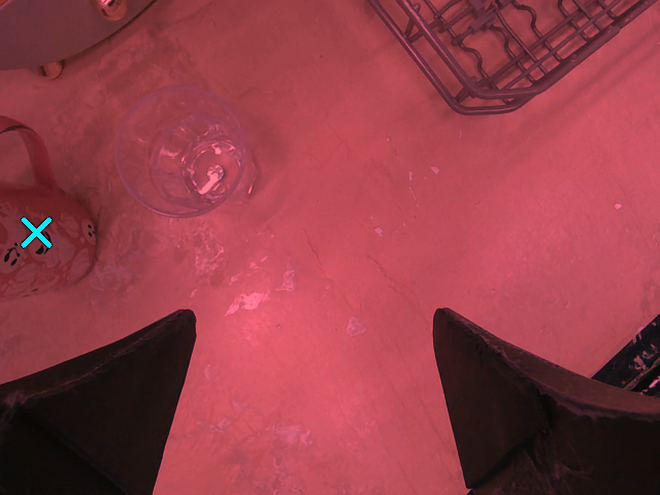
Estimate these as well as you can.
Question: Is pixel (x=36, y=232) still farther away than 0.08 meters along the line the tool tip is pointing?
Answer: Yes.

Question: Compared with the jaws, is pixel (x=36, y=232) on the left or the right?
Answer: Left.

